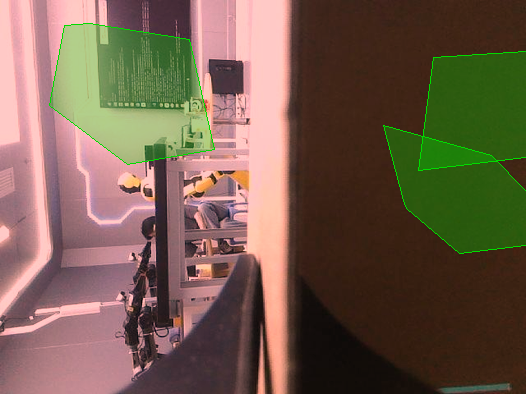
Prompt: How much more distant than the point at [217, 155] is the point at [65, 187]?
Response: 3.3 metres

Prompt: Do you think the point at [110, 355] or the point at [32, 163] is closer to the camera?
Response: the point at [110, 355]

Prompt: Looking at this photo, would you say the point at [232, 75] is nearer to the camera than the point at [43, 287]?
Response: no

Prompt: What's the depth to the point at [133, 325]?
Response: 1.9 metres

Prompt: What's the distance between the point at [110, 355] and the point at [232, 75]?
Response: 3.7 metres

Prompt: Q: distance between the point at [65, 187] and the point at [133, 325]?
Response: 4.0 metres

